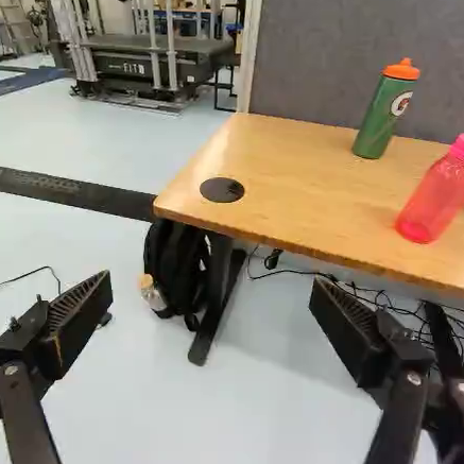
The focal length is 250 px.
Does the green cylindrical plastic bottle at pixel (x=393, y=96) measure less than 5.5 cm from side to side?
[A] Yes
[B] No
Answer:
[B]
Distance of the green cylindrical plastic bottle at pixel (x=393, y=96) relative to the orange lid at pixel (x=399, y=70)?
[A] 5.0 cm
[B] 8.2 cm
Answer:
[A]
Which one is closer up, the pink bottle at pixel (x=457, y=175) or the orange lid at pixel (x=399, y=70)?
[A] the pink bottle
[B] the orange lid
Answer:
[A]
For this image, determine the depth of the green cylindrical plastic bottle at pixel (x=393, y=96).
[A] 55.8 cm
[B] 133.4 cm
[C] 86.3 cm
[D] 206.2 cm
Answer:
[A]
